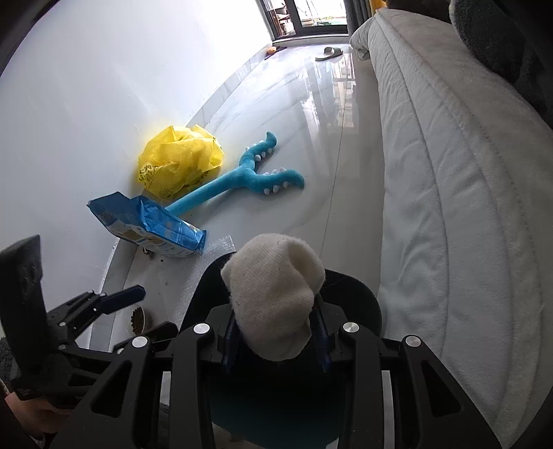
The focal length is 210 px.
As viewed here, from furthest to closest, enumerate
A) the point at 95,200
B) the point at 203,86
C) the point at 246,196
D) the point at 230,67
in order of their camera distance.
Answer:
the point at 230,67, the point at 203,86, the point at 246,196, the point at 95,200

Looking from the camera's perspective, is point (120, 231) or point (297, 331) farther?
point (120, 231)

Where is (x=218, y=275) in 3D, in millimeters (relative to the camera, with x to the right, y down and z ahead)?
(-73, 55, 263)

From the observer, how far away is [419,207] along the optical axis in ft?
0.491

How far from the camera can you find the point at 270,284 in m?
0.083

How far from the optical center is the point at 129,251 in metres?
0.710

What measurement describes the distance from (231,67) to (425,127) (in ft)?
4.512

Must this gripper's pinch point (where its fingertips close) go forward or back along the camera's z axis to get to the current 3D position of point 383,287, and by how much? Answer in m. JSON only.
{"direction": "forward", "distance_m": 0.095}

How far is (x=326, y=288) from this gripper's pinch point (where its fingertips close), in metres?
0.101

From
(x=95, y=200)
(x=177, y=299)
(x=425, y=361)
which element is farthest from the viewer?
(x=177, y=299)

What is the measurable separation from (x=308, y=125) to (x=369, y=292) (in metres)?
0.732

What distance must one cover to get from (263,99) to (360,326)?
1.138m

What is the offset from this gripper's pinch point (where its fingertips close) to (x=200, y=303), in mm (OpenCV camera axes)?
(-98, 54, 121)

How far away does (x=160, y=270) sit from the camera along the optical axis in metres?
0.649

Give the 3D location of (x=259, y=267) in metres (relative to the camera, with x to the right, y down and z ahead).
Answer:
(-0.007, 0.014, 0.086)

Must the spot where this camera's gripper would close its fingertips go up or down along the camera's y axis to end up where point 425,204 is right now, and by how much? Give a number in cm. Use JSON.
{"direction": "up", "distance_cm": 6.0}

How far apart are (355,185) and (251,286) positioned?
0.567m

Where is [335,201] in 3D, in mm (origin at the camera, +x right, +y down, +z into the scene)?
(165, -87, 571)

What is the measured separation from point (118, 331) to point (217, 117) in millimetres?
1120

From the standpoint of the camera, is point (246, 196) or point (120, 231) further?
point (246, 196)

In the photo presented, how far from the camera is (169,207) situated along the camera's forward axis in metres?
0.649

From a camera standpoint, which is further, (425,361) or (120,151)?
(120,151)

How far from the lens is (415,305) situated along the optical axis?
0.398ft

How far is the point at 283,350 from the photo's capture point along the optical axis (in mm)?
86

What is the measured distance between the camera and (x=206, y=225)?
667 millimetres

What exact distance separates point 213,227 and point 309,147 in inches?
16.49

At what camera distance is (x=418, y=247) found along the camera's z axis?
14.0 centimetres
